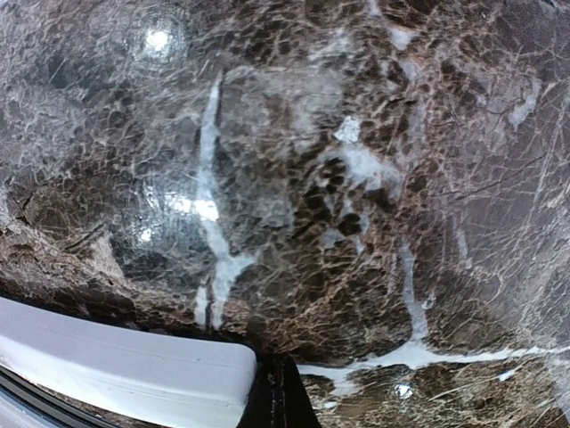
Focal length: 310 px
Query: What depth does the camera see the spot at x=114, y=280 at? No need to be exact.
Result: From the lens, the spot at x=114, y=280 is about 9cm away.
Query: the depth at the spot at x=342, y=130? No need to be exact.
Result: The camera is separated from the spot at x=342, y=130 by 6cm.
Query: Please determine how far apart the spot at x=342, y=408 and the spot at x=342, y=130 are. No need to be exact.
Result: The estimated distance from the spot at x=342, y=130 to the spot at x=342, y=408 is 10cm.
